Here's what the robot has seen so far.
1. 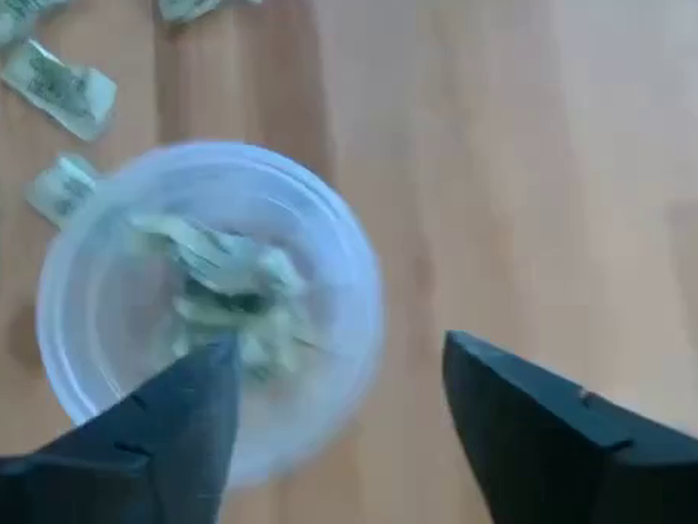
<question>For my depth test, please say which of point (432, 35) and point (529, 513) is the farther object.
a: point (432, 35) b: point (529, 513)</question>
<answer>a</answer>
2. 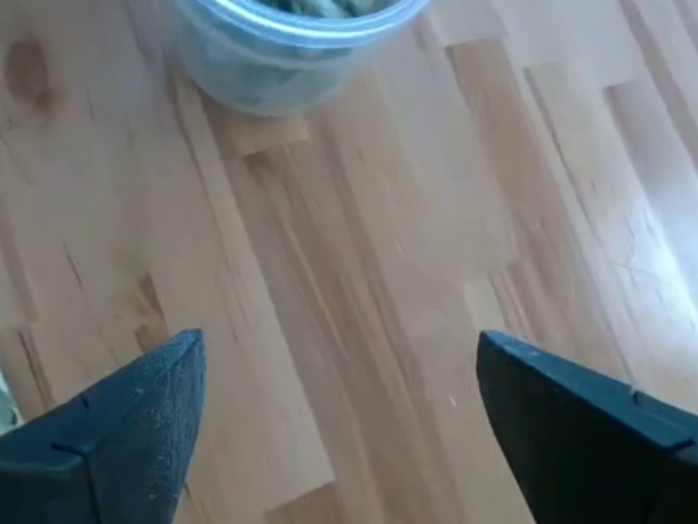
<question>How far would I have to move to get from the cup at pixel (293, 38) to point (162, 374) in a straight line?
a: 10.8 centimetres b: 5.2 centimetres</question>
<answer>a</answer>
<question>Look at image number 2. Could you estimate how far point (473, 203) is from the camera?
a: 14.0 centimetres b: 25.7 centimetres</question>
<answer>b</answer>
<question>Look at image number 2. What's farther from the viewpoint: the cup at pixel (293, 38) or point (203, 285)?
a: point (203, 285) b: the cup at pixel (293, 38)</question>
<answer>a</answer>
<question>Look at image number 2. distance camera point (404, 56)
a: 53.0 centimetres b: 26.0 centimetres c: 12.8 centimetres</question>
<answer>b</answer>
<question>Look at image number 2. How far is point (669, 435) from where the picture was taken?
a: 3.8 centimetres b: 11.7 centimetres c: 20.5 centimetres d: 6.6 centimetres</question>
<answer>d</answer>
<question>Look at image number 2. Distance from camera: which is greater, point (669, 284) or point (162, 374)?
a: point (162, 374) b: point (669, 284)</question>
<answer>b</answer>
